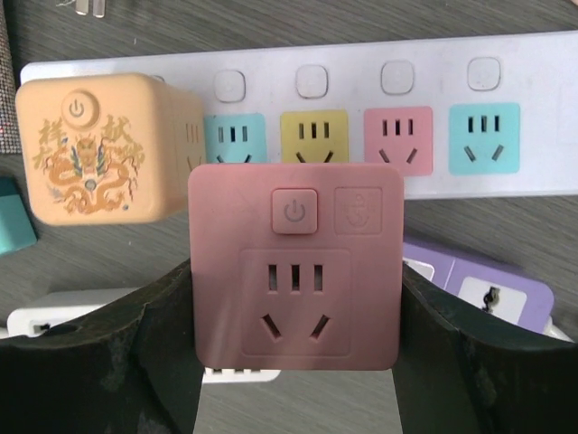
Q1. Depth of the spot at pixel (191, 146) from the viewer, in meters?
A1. About 0.176 m.

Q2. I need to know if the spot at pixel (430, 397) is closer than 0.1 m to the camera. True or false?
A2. True.

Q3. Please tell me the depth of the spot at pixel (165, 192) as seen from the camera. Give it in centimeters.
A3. About 15.2 cm.

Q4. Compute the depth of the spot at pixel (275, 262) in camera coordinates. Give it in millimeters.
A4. About 107 mm.

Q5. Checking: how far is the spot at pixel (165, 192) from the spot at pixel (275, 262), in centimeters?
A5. About 6.6 cm.

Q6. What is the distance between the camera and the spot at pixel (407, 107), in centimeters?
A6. About 18.9 cm.

